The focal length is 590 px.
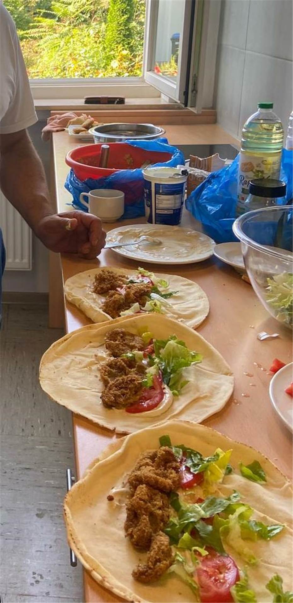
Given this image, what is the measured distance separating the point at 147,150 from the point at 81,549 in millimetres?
1487

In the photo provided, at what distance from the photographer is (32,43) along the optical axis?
2967mm

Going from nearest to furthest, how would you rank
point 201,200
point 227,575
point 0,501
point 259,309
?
1. point 227,575
2. point 259,309
3. point 201,200
4. point 0,501

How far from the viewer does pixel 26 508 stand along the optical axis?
185 cm

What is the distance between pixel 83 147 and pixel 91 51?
1.40 m

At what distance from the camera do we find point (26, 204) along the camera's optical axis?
164 cm

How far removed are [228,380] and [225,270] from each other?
18.6 inches

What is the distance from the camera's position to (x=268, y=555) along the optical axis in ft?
2.19

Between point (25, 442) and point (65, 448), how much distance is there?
0.15 meters

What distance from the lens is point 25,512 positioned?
1834mm

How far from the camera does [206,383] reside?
96 cm

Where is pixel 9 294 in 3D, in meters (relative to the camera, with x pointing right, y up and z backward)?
(-0.72, 0.04, -3.12)

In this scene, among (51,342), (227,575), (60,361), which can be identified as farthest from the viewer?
(51,342)

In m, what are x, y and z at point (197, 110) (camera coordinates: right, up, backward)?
(0.20, 0.74, -2.29)

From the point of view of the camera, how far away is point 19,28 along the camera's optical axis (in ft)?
9.62

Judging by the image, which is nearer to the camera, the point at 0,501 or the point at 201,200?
the point at 201,200

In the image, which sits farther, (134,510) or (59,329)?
(59,329)

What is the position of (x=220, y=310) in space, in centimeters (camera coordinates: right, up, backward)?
(15, -2, -120)

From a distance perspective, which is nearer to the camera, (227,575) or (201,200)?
(227,575)

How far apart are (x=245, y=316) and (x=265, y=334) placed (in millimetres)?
77

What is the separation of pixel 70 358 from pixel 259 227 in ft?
1.73

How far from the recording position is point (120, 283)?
1257 mm

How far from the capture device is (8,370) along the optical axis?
8.46 feet
